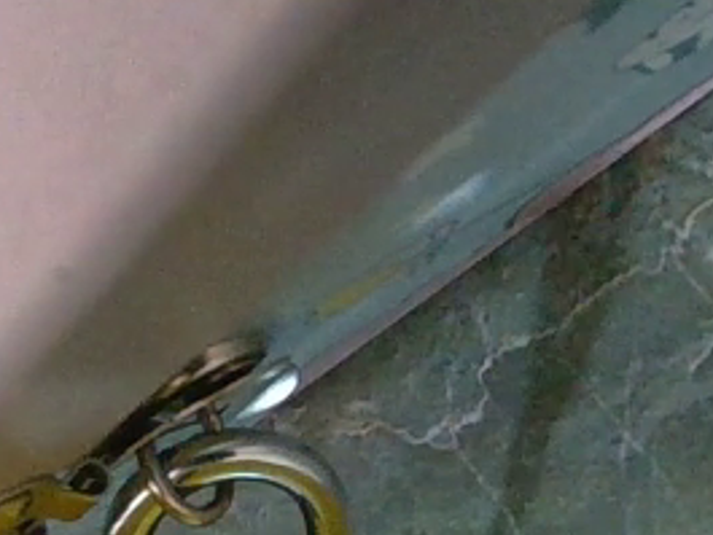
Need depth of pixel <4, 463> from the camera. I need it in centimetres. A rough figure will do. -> That's 7 centimetres.
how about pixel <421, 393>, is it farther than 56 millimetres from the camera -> Yes
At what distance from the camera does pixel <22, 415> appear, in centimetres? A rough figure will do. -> Around 6 centimetres.
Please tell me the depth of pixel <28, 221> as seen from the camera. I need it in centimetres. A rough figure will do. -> Looks like 5 centimetres.
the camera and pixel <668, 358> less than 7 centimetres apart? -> No
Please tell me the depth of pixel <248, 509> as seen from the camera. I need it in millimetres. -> The depth is 149 millimetres.
